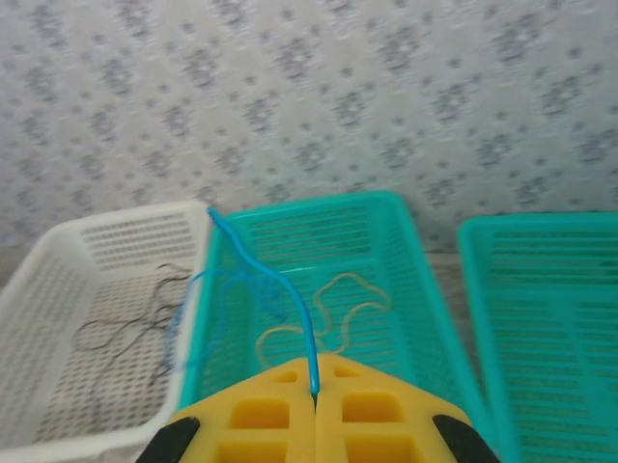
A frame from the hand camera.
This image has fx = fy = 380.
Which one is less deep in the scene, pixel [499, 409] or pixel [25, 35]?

pixel [499, 409]

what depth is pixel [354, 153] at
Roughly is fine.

498 mm

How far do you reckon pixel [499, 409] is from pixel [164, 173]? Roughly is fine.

515 mm

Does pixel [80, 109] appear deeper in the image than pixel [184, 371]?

yes

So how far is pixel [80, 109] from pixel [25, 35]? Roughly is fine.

97 mm

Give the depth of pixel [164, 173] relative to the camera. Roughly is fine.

569 mm

